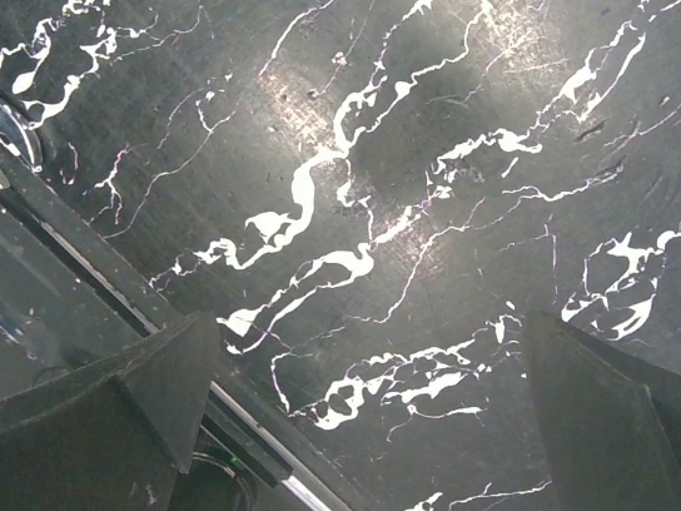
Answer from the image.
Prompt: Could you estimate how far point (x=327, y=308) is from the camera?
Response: Around 11.9 in

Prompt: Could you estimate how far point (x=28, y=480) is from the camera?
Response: Around 3.0 in

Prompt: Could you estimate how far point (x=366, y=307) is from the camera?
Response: Around 11.8 in

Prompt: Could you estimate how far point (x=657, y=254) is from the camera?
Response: Around 10.4 in

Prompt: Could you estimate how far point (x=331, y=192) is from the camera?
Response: Around 10.9 in

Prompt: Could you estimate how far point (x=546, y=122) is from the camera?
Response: Around 9.8 in

